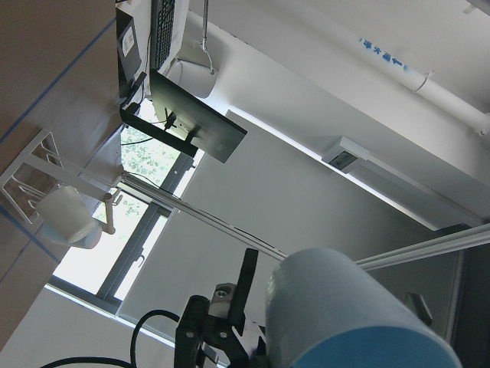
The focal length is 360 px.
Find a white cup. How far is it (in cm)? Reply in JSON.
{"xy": [62, 208], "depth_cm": 61.8}
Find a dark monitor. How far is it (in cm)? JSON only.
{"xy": [200, 124], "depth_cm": 111.7}
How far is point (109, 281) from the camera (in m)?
2.504
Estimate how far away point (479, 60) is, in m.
2.459
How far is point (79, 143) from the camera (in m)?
0.852
